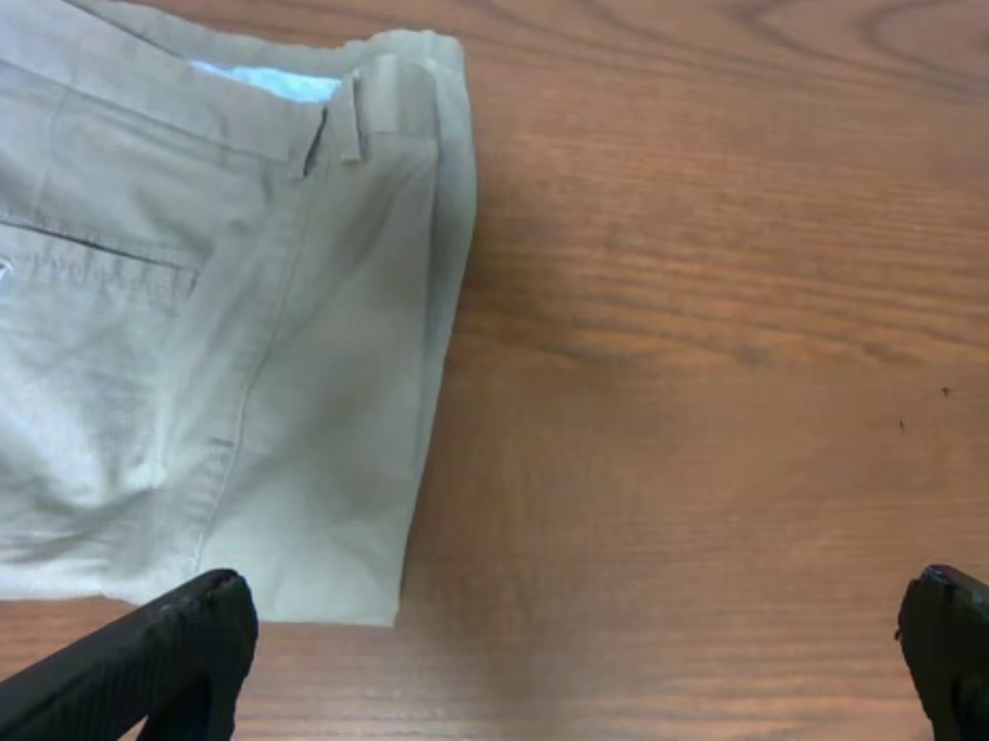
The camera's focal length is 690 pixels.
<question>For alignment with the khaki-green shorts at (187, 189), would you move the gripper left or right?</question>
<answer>left</answer>
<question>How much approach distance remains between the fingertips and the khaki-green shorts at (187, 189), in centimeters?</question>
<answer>24.7</answer>
